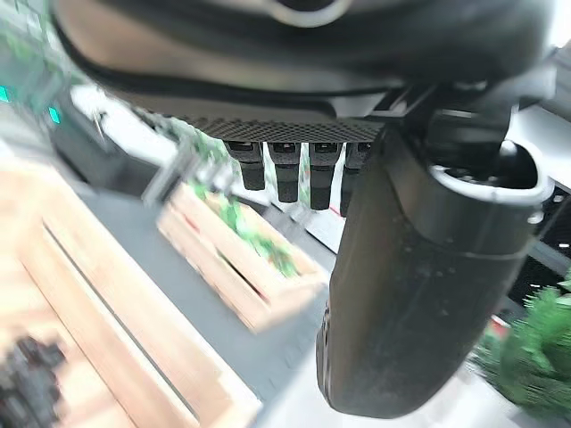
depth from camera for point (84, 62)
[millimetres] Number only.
48
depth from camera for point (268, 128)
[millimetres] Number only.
83
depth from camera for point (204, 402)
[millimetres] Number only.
284
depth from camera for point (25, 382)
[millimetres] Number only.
238
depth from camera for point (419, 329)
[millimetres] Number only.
63
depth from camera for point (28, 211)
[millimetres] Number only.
370
